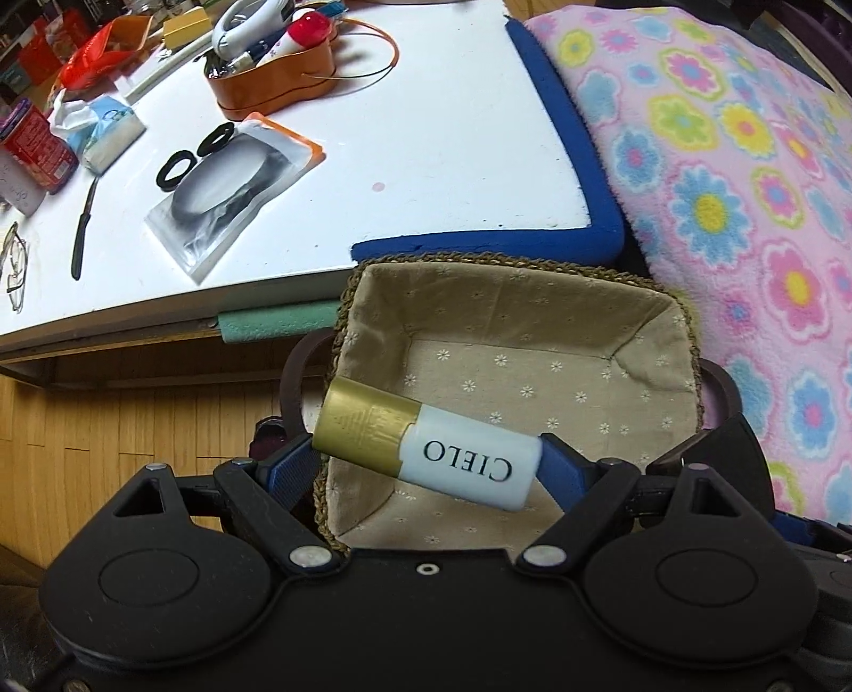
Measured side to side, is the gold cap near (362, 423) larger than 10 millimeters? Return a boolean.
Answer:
true
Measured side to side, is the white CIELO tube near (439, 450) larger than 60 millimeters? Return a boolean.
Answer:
false
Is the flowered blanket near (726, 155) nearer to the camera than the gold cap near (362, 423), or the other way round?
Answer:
the gold cap
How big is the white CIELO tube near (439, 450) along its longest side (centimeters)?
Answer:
7.6 centimeters
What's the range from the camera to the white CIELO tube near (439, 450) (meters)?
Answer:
0.128 meters
